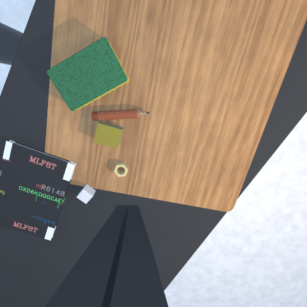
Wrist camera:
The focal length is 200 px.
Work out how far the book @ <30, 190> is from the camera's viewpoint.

about 41.9 cm

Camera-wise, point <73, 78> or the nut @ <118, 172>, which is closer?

point <73, 78>

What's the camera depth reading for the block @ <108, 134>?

about 37.5 cm

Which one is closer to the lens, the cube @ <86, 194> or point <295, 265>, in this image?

the cube @ <86, 194>

